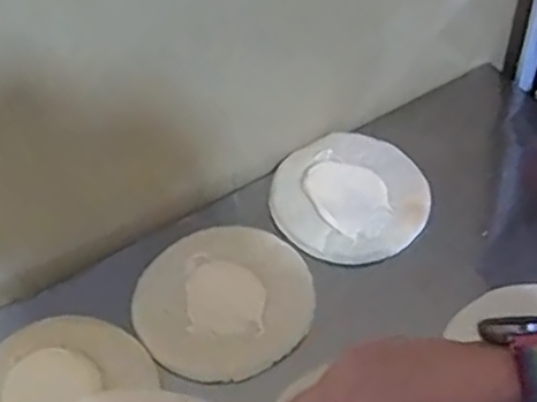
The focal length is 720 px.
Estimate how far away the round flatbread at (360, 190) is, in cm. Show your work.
Endpoints: (268, 198), (432, 198)
Physical span: about 20.3 cm
Span in pixels = 432 - 268 = 164 px
Depth = focal length * physical span / span in pixels = 720 * 20.3 / 164 = 89.1 cm
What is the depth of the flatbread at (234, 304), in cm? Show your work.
Endpoints: (131, 304), (316, 304)
Physical span: about 21.1 cm
Span in pixels = 316 - 131 = 185 px
Depth = focal length * physical span / span in pixels = 720 * 21.1 / 185 = 82.1 cm
